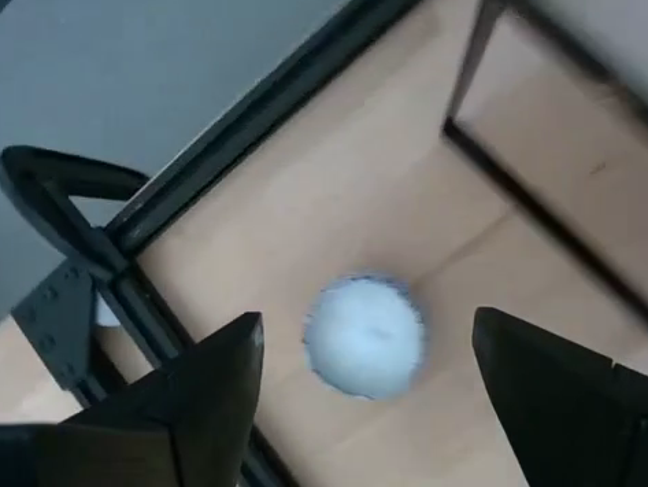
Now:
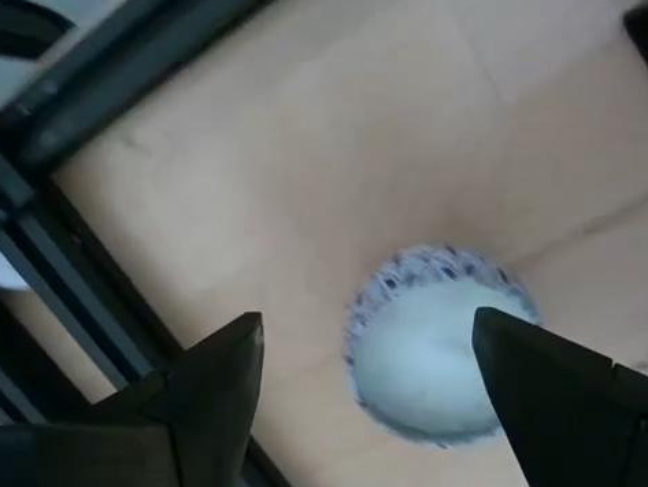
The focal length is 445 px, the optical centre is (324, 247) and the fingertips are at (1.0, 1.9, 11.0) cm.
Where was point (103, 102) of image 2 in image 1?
[165, 210]
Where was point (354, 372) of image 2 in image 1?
[308, 349]
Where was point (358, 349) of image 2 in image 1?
[309, 333]
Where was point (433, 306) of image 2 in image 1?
[356, 305]
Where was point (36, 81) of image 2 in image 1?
[132, 202]
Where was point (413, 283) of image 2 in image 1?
[345, 292]
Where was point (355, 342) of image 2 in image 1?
[306, 328]
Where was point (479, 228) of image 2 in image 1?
[386, 261]
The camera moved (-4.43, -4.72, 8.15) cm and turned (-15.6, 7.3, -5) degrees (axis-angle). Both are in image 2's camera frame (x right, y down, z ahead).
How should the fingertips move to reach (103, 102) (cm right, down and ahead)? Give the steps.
Match in image 1: (165, 210)
Lens distortion: small
With the camera's turn undone = (165, 210) rotated by (15.6, -7.3, 5) degrees = (94, 57)
Parallax in y = 57 - 102 = -45 px
Pixels from centre = 57 - 247 = -190 px
Depth = (focal length * move down - pixels from centre * move ahead) / parallax = (445 * (-4.72) - (-190) * 8.15) / (-45) = (-2100.4 - (-1548.5)) / (-45) = -551.9 / (-45) = 12.3 cm
Right of the camera = (x - centre x) * depth / focal length = (103 - 324) * 12.3 / 445 = -6.1 cm
Down from the camera = (y - centre y) * depth / focal length = (102 - 247) * 12.3 / 445 = -4.0 cm
Offset = (right, down, depth) - fingertips = (-6.1, -4.0, 12.3) - (1.0, 1.9, 11.0) = (-7.1, -5.9, 1.3) cm
If I closed now, would that point be between the fingertips? no
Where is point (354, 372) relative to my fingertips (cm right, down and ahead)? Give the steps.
Match in image 1: (308, 349)
Lens distortion: small
With the camera's turn undone = (308, 349) rotated by (15.6, -7.3, 5) degrees = (248, 222)
Parallax in y = 222 - 372 = -150 px
Pixels from centre = 222 - 247 = -25 px
Depth = (focal length * move down - pixels from centre * move ahead) / parallax = (445 * (-4.72) - (-25) * 8.15) / (-150) = (-2100.4 - (-203.75)) / (-150) = -1896.65 / (-150) = 12.6 cm
Right of the camera = (x - centre x) * depth / focal length = (354 - 324) * 12.6 / 445 = 0.8 cm
Down from the camera = (y - centre y) * depth / focal length = (372 - 247) * 12.6 / 445 = 3.5 cm
Offset = (right, down, depth) - fingertips = (0.8, 3.5, 12.6) - (1.0, 1.9, 11.0) = (-0.2, 1.6, 1.6) cm
If I closed now, would that point be between the fingertips? no
